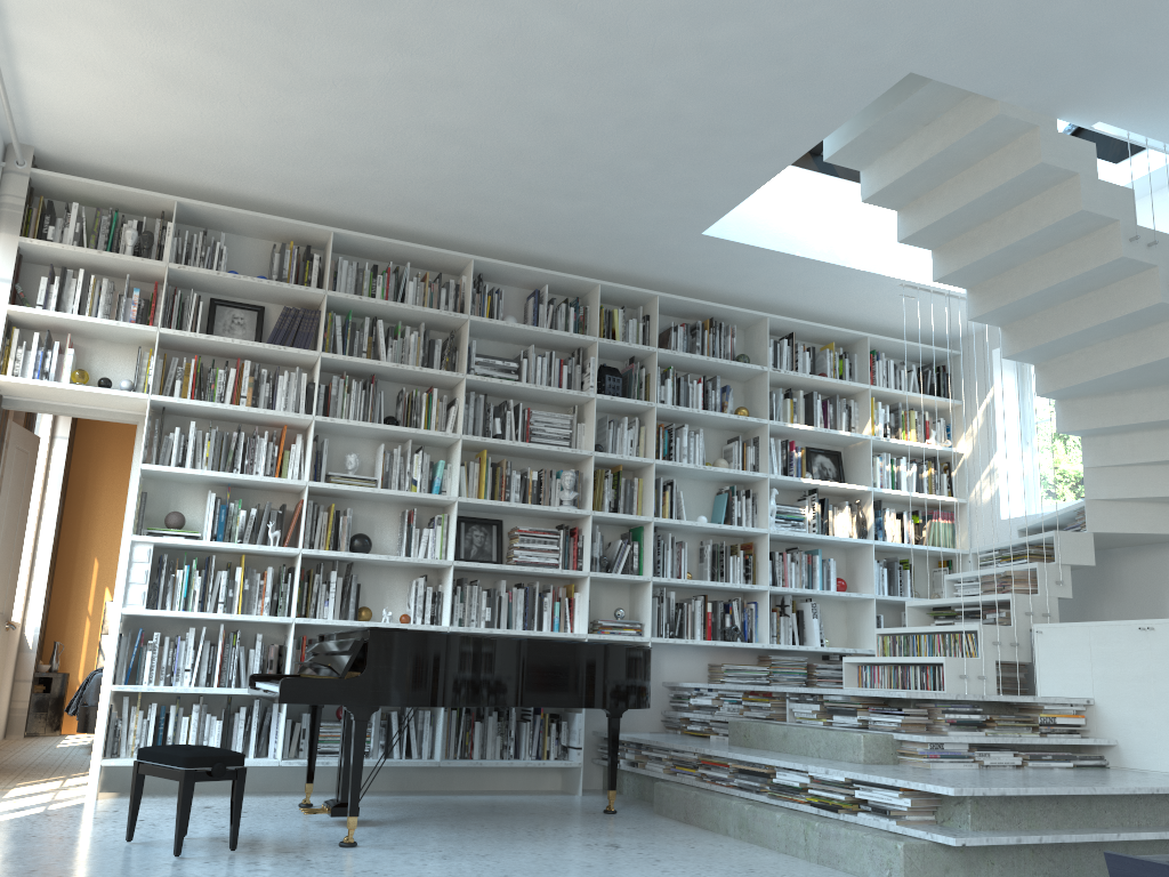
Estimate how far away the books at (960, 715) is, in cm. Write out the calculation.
Opposite edges: (928, 715), (985, 717)
Physical span ≈ 25.9 cm
Apparent span = √((985 − 928)² + (717 − 715)²) = 57 px
Focal length ≈ 1010 px
Depth = focal length × physical span ÷ apparent span = 1010 × 25.9 ÷ 57 = 458.9 cm
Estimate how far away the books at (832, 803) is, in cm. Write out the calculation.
Opposite edges: (807, 803), (857, 804)
Physical span ≈ 20.2 cm
Apparent span = √((857 − 807)² + (804 − 803)²) = 50 px
Depth = focal length × physical span ÷ apparent span = 1010 × 20.2 ÷ 50 = 408.0 cm
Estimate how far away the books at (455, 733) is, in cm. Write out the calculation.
Opposite edges: (454, 709), (453, 759)
Physical span ≈ 28.7 cm
Apparent span = √((454 − 453)² + (759 − 709)²) = 50 px
Depth = focal length × physical span ÷ apparent span = 1010 × 28.7 ÷ 50 = 579.7 cm
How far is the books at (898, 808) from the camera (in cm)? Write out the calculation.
Opposite edges: (867, 804), (937, 810)
Physical span ≈ 26.3 cm
Apparent span = √((937 − 867)² + (810 − 804)²) = 70 px
Depth = focal length × physical span ÷ apparent span = 1010 × 26.3 ÷ 70 = 379.5 cm
